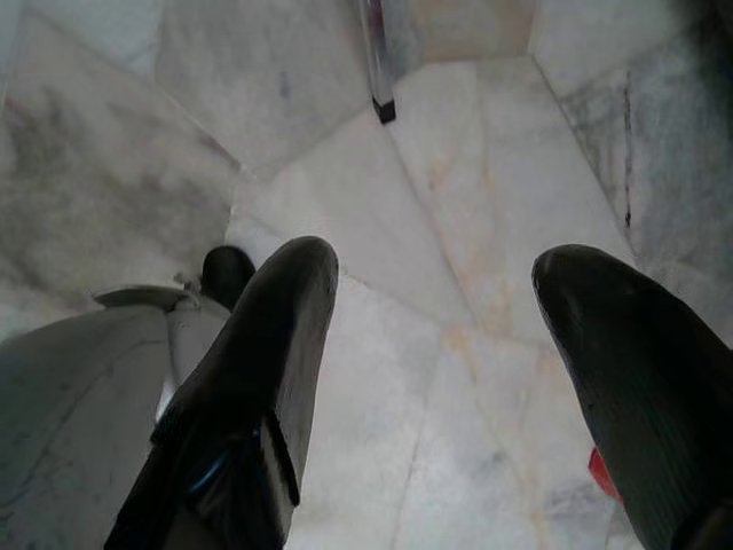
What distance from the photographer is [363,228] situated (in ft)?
2.107

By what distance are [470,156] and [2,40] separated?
2.000 ft

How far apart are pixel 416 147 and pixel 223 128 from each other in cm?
25.8

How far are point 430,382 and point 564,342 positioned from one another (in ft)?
1.988

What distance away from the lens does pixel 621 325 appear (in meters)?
0.075

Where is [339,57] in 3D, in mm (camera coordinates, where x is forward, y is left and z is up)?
(614, 39, 279)

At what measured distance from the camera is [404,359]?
0.667 m

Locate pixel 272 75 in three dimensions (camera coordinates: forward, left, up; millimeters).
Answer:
(606, 127, 253)

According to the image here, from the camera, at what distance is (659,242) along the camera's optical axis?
0.704 metres

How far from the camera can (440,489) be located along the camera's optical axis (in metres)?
0.696

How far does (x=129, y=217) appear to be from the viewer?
1.979 ft

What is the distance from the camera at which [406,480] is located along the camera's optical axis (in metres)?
0.687

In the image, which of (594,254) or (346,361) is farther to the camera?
(346,361)

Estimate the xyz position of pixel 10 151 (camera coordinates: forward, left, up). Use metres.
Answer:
(0.581, 0.451, 0.147)

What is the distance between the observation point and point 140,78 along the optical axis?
0.588 metres

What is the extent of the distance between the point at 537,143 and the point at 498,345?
0.974 feet

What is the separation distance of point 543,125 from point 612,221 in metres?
0.178

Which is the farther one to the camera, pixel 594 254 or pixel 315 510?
pixel 315 510

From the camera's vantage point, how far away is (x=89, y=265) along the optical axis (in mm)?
604

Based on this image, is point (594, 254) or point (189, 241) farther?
point (189, 241)

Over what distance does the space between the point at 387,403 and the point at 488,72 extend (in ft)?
1.605
